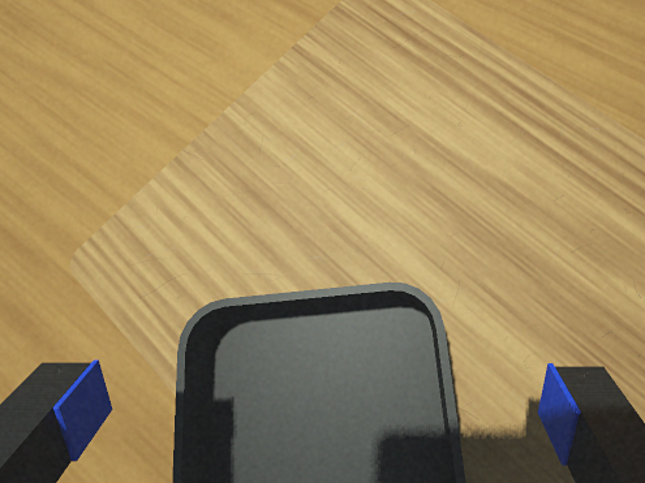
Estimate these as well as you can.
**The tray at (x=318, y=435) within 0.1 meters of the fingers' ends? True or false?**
True

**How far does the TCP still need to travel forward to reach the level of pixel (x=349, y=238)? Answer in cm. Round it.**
9 centimeters

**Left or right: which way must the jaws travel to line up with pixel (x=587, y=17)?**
Right

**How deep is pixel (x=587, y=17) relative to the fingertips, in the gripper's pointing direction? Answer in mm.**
148 millimeters

